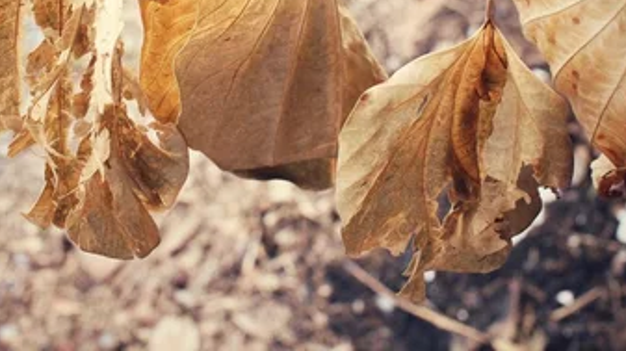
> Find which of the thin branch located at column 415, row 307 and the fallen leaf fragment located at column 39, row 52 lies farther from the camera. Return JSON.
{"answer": "thin branch"}
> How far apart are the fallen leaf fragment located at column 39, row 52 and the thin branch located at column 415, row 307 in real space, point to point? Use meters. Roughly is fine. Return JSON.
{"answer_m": 0.23}
